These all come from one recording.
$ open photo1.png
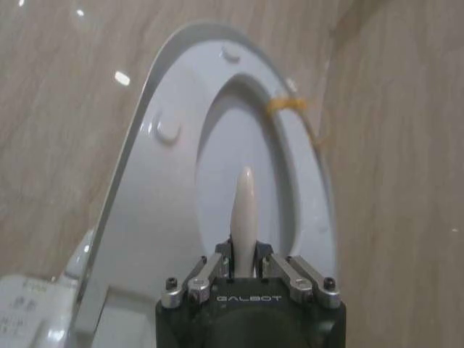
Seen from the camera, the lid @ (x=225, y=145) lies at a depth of 440 mm.
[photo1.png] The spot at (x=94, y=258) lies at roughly 265 mm from the camera.
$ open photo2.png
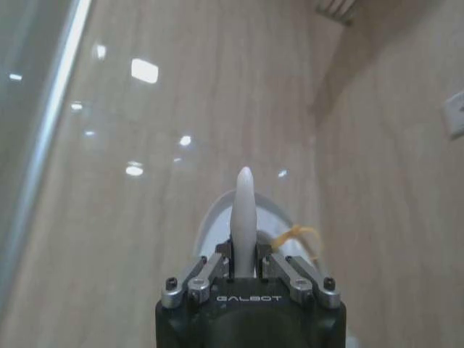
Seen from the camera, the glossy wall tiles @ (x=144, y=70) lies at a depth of 972 mm.
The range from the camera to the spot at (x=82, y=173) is 775 mm.
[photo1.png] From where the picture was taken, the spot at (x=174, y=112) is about 331 mm away.
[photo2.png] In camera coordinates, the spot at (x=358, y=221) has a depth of 925 mm.
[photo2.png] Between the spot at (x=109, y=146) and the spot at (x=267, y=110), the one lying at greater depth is the spot at (x=267, y=110).
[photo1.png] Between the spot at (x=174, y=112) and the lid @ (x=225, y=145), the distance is 131 mm.
